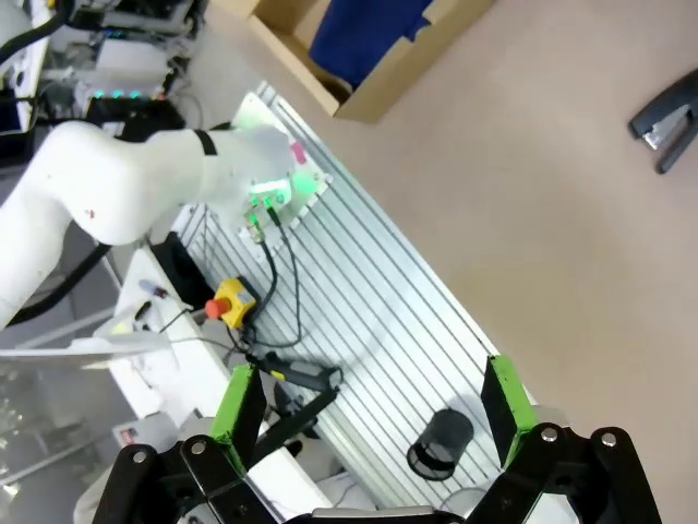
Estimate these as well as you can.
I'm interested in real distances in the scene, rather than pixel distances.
The distance from pixel [329, 205] to pixel [468, 168] is 30.2 cm.
The 3D distance between pixel [461, 179] and pixel [322, 288] comes to 37.3 cm.
In this image, the depth of pixel [479, 480] is roughly 67.3 cm.
